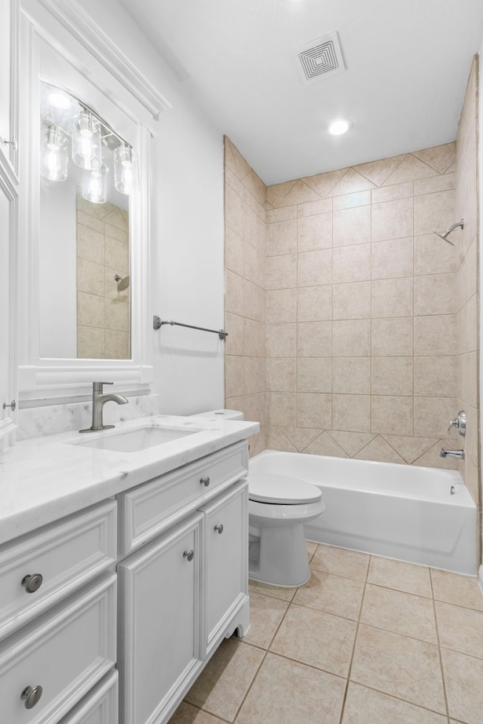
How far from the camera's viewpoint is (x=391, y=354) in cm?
268

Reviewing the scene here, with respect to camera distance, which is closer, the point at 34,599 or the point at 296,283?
the point at 34,599

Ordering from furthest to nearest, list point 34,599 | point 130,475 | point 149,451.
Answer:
1. point 149,451
2. point 130,475
3. point 34,599

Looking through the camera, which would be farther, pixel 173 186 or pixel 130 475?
pixel 173 186

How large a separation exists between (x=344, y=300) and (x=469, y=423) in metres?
1.23

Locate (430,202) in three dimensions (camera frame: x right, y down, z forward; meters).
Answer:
(1.33, -1.11, 2.58)

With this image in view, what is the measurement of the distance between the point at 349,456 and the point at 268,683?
1.74 m

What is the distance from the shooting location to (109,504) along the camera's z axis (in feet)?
2.49

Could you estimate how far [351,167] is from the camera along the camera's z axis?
2796 millimetres

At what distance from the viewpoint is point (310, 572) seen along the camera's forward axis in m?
1.91

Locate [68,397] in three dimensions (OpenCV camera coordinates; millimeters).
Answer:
(-613, 127, 1306)

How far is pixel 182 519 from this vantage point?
3.40ft

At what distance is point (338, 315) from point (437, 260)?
76cm

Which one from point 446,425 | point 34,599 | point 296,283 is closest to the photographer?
point 34,599

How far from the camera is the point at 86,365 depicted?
1375mm

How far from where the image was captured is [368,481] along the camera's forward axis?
265 cm

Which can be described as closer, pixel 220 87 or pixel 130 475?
pixel 130 475

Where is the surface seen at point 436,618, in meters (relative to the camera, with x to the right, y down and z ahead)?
(0.83, 1.09, 1.57)

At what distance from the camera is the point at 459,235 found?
2385 mm

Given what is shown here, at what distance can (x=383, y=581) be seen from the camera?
1846mm

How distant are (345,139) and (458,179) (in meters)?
0.78

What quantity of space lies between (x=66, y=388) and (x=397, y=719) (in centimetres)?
147

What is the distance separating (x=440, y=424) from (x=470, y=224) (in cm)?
129
